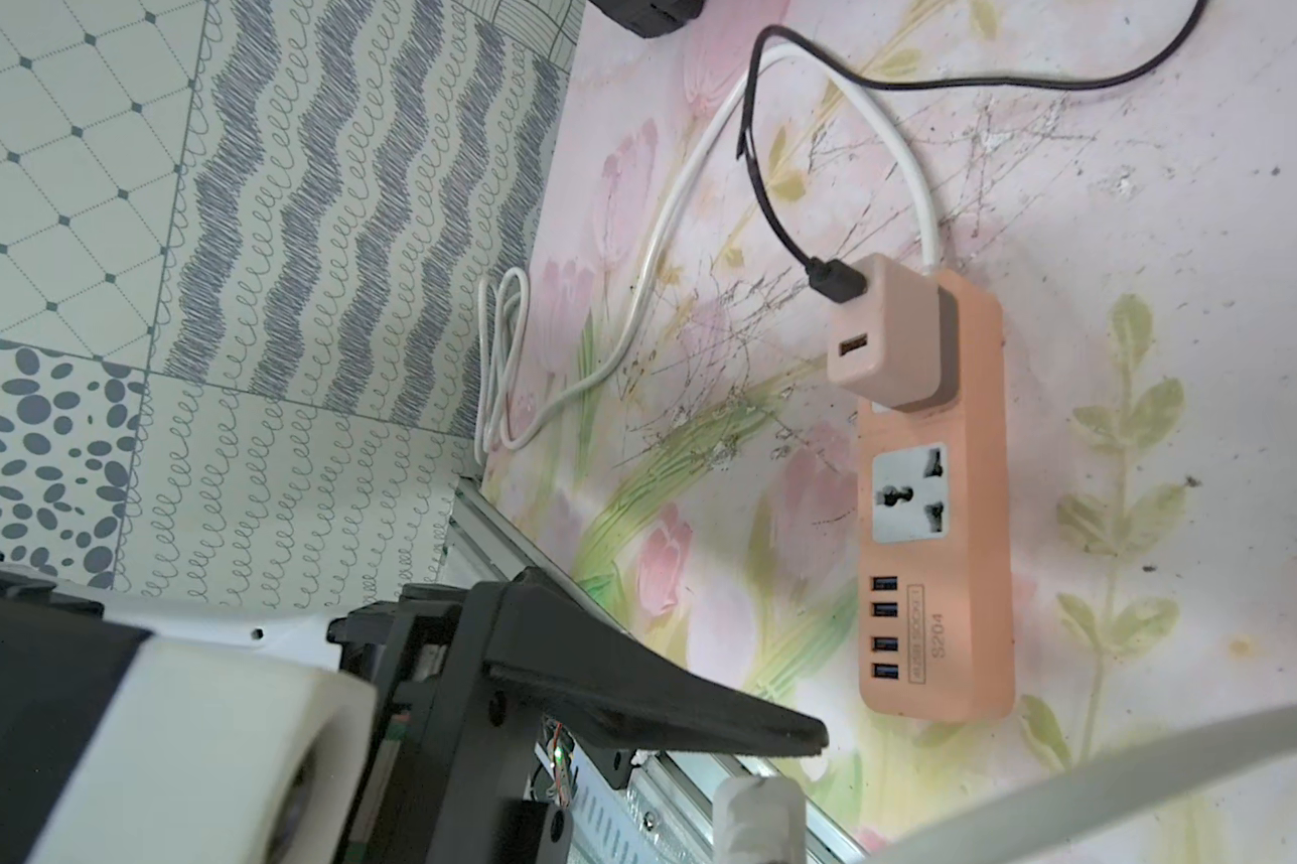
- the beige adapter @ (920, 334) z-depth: 23.8 cm
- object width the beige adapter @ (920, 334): 5.6 cm
